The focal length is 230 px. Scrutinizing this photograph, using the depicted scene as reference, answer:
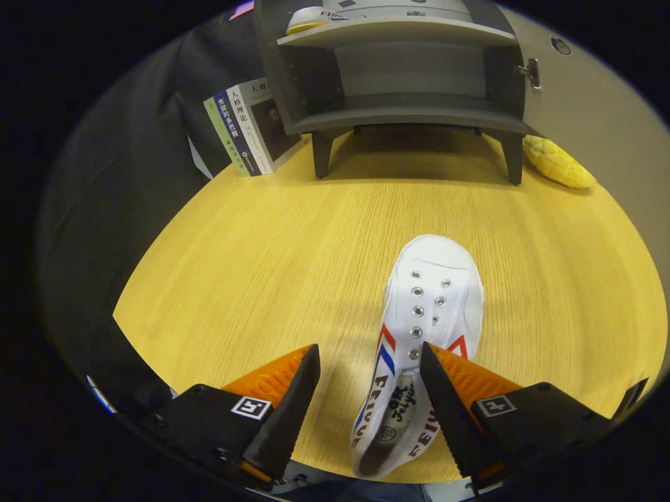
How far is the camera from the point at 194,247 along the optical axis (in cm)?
35.5

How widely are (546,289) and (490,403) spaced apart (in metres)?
0.186

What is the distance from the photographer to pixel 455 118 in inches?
7.83

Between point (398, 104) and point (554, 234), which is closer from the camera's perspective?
point (554, 234)

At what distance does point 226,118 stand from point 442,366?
513mm

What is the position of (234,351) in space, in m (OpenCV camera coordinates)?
(-0.115, 0.121, 0.209)

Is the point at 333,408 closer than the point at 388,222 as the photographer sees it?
Yes

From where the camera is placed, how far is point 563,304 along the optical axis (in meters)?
0.137

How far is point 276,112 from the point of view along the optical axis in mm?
377

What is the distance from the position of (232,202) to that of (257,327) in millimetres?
288

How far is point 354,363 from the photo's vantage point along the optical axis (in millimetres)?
176

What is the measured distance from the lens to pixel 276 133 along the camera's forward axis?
1.312 ft

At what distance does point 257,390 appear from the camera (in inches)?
3.45

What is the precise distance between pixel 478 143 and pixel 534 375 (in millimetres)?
456

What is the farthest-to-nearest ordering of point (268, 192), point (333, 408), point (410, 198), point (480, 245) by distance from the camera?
point (268, 192)
point (410, 198)
point (480, 245)
point (333, 408)

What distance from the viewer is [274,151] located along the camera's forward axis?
16.22 inches

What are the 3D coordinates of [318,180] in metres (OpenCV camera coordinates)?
(-0.030, -0.131, 0.356)

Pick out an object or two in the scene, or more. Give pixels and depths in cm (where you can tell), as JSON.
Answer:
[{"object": "white sneaker", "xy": [425, 328]}, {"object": "shoe cabinet", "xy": [403, 70]}, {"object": "wooden table", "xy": [256, 279], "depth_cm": 26.4}]
